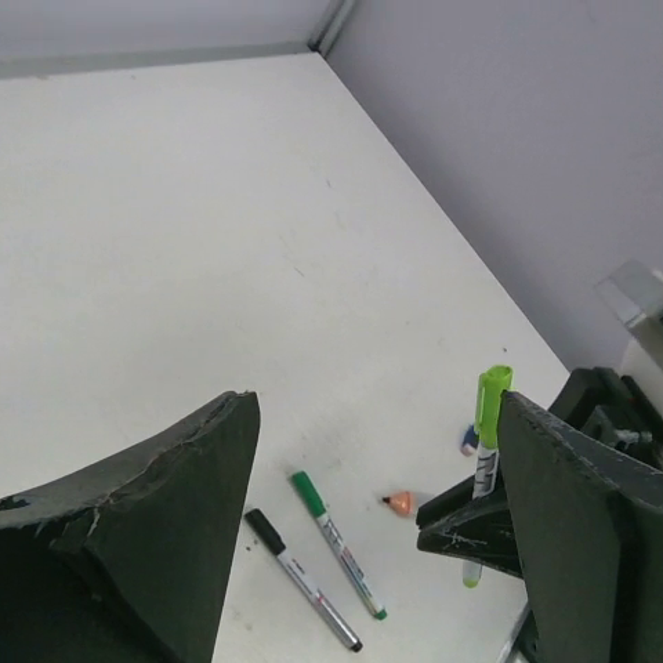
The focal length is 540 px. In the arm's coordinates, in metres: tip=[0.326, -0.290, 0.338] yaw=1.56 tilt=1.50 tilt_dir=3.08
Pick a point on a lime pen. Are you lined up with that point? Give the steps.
Lime pen: pixel (301, 482)
Going straight down, the gripper lands at: (132, 583)
Error right in the image ≈ 0.114 m
Error up in the image ≈ 0.091 m
Image right, in the arm's axes = (cos(yaw), sin(yaw)) = (cos(1.56), sin(1.56)) = (0.011, 1.000)
Image up, in the arm's axes = (-sin(yaw), cos(yaw)) = (-1.000, 0.011)
Move = error right · image right + error up · image up = 0.114 · (0.011, 1.000) + 0.091 · (-1.000, 0.011) = (-0.090, 0.115) m
Goal = tip + move = (0.326, -0.290) + (-0.090, 0.115) = (0.236, -0.175) m
Length of the move = √((-0.090)² + 0.115²) = 0.146 m
Lined up (within 0.02 m)? 0.146 ≥ 0.02, so no
